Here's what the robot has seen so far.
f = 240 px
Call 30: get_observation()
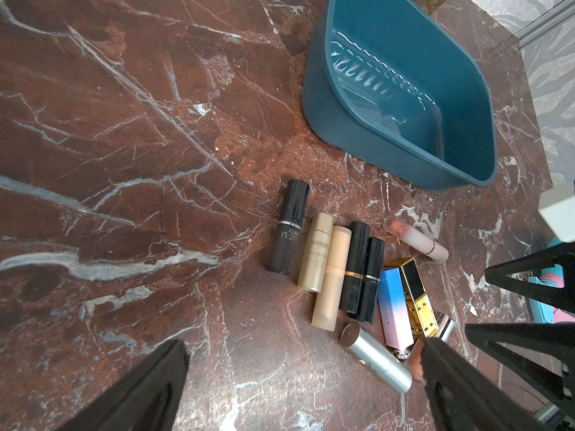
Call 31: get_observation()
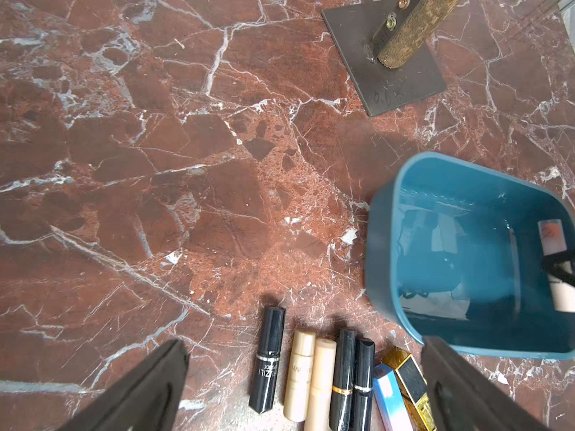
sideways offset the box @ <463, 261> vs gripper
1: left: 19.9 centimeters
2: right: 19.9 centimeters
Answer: 2
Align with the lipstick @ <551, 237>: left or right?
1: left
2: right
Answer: 2
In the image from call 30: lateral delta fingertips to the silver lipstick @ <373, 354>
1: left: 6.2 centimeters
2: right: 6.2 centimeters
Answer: 2
